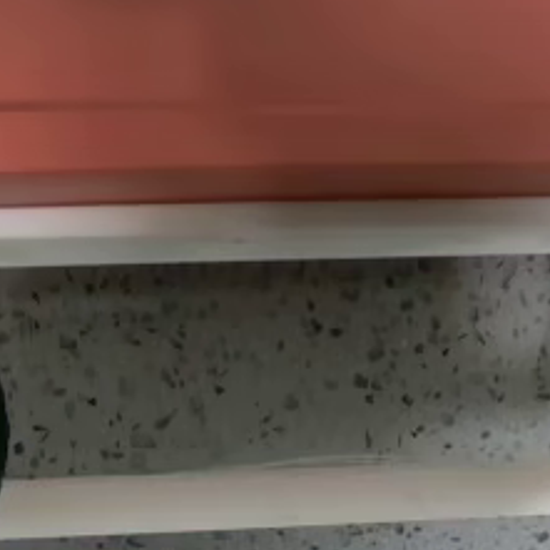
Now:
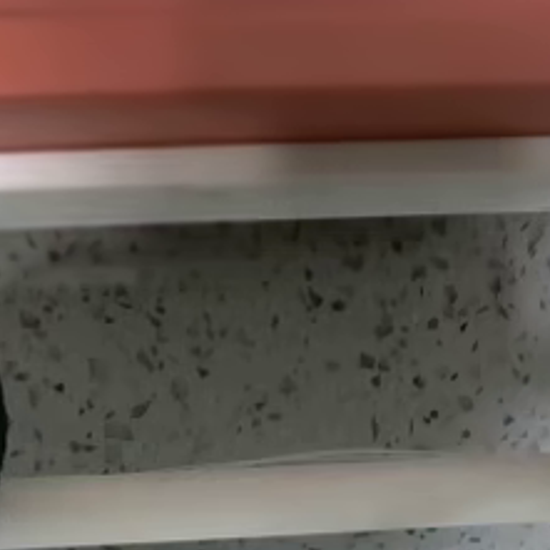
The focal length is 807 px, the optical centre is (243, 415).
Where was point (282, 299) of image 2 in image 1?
[287, 327]
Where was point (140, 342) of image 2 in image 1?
[164, 362]
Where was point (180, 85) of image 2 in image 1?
[220, 162]
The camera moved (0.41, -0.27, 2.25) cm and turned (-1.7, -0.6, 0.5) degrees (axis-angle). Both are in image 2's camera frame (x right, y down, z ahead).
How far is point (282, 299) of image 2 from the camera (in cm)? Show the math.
Same point in image 1: (287, 327)
Lens distortion: small
Without the rotation = (287, 327) rotated by (1.7, 0.6, -0.5) degrees = (295, 302)
Shift in x = 295 - 282 = 13 px
Pixels from centre = 295 - 243 = 52 px
Depth = (focal length × move right - pixels from centre × move ahead) / shift = (807 × 0.41 - 52 × 2.25) / 13 = (330.87 - 117) / 13 = 213.87 / 13 = 16.5 cm
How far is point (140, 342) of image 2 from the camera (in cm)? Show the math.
Same point in image 1: (164, 362)
Lens distortion: small
Without the rotation = (164, 362) rotated by (1.7, 0.6, -0.5) degrees = (172, 339)
Shift in x = 172 - 140 = 32 px
Pixels from centre = 172 - 243 = -71 px
Depth = (focal length × move right - pixels from centre × move ahead) / shift = (807 × 0.41 - (-71) × 2.25) / 32 = (330.87 - (-159.75)) / 32 = 490.62 / 32 = 15.3 cm
